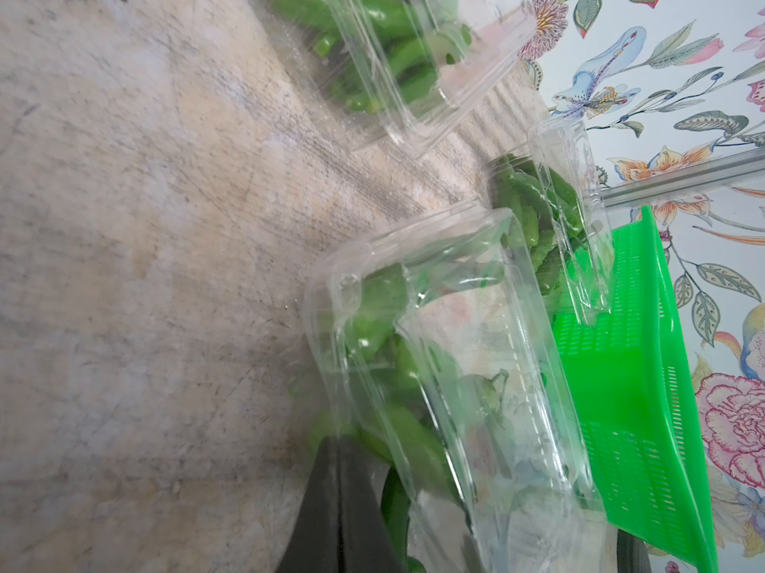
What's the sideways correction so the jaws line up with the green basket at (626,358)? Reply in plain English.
My estimate is 245 mm right.
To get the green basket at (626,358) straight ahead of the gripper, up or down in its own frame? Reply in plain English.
Go down.
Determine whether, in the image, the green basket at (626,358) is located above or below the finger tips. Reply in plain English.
The green basket at (626,358) appears above the finger tips in the image.
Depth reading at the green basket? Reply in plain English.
Around 285 mm.
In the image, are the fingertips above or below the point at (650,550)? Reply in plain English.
The fingertips appear above the point at (650,550) in the image.
